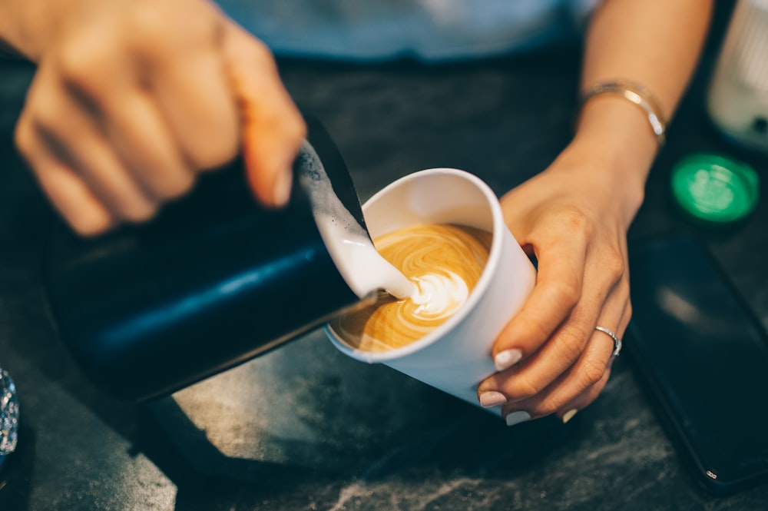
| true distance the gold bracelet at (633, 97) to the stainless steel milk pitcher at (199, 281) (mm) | 292 |
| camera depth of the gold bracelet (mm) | 420 |
